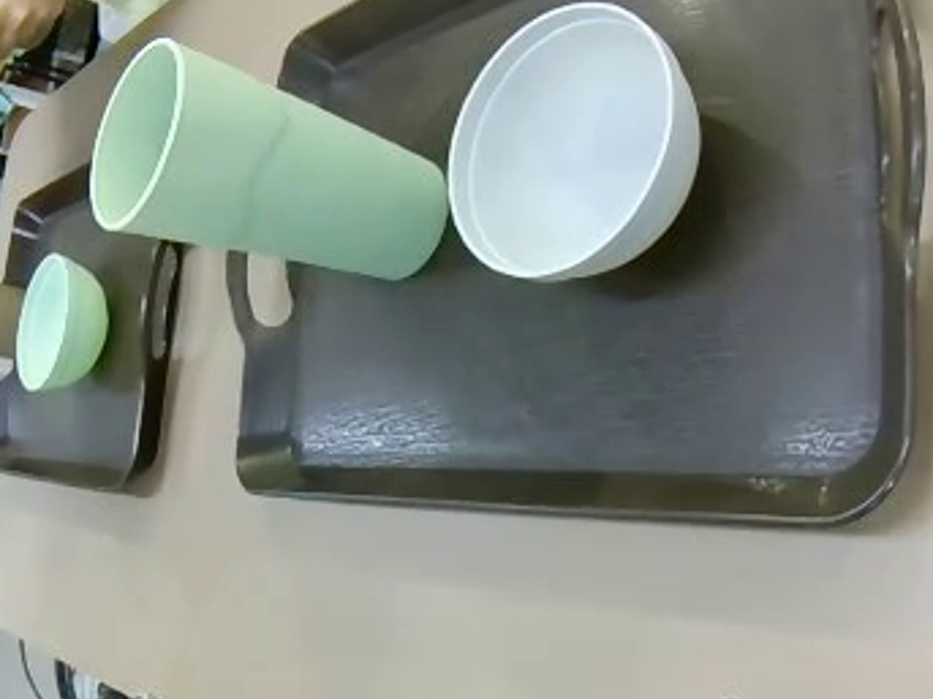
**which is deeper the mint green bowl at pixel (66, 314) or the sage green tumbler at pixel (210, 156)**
the mint green bowl

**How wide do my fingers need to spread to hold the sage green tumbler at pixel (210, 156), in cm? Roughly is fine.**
7 centimeters

